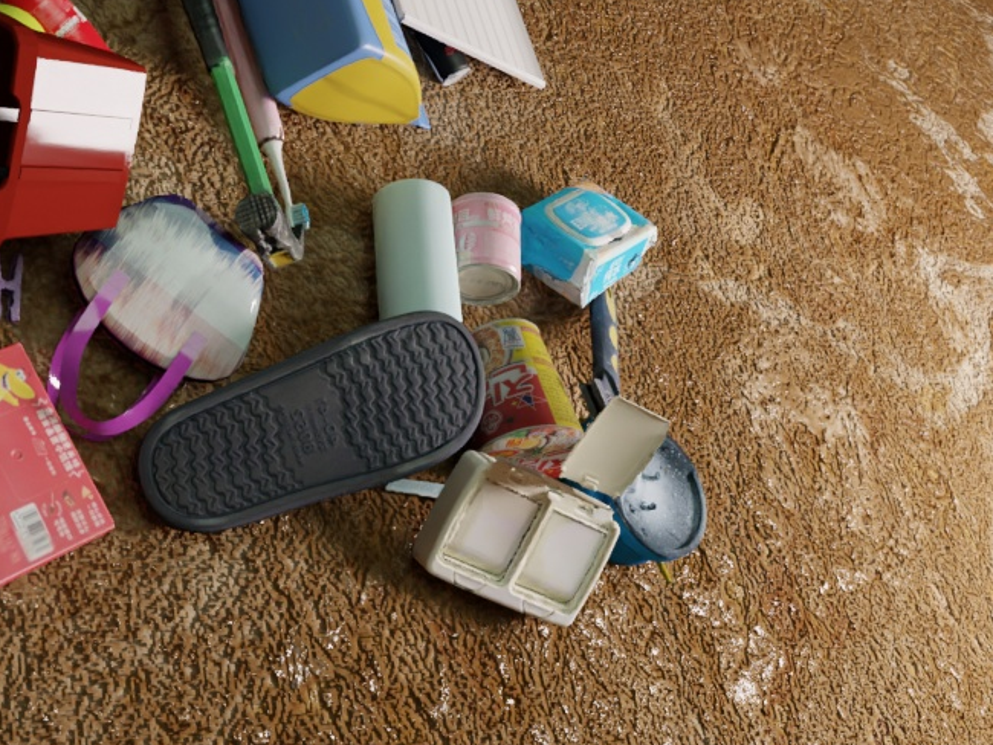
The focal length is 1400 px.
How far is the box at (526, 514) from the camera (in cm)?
102.6
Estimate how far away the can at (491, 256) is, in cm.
118.7
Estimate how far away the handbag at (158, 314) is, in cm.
94.1
